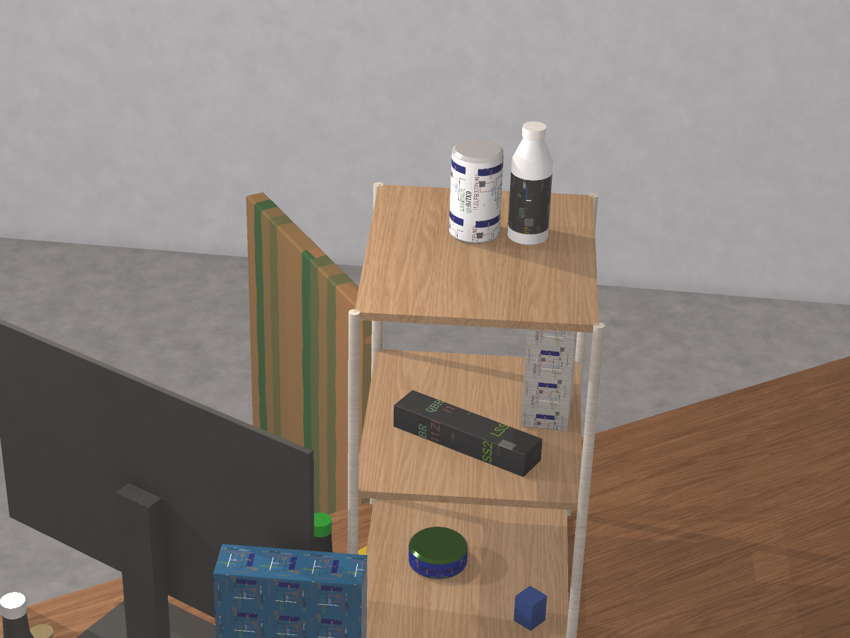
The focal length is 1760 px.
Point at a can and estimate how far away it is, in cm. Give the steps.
Pixel: (476, 191)
Edge pixels: (474, 243), (478, 139)
Size in pixels = sqrt((478 - 474)^2 + (243 - 139)^2) = 104 px
True size: about 13.3 cm
Distance from the camera = focal length * true size / size in pixels = 1760 * 13.3 / 104 = 225.1 cm
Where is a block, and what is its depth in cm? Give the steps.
Pixel: (530, 607)
Edge pixels: (528, 629), (531, 586)
Size in pixels = sqrt((531 - 528)^2 + (629 - 586)^2) = 43 px
True size: about 5.9 cm
Distance from the camera = focal length * true size / size in pixels = 1760 * 5.9 / 43 = 241.5 cm
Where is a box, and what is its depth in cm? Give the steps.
Pixel: (467, 433)
Edge pixels: (393, 405), (539, 460)
Size in pixels = sqrt((539 - 393)^2 + (460 - 405)^2) = 156 px
True size: about 21.1 cm
Distance from the camera = focal length * true size / size in pixels = 1760 * 21.1 / 156 = 238.1 cm
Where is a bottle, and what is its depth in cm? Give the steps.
Pixel: (530, 187)
Edge pixels: (527, 244), (534, 121)
Size in pixels = sqrt((534 - 527)^2 + (244 - 121)^2) = 123 px
True size: about 16.2 cm
Distance from the camera = focal length * true size / size in pixels = 1760 * 16.2 / 123 = 231.8 cm
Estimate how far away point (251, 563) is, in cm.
206.3
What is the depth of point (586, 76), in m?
4.833
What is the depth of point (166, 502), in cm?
221.9
